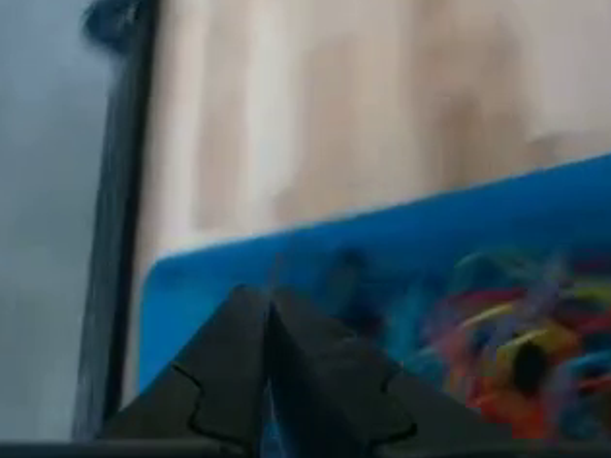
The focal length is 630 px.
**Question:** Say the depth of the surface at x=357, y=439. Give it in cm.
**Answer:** 6.3 centimeters

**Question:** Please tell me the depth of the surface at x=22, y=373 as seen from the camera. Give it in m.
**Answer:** 1.932 meters

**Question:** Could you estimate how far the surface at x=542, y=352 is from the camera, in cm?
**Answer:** 25.9 centimeters

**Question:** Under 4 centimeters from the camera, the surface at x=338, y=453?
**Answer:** no

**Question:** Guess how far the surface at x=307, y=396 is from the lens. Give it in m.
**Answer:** 0.079 meters

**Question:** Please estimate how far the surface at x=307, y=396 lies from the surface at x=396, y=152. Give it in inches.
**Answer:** 11.4 inches

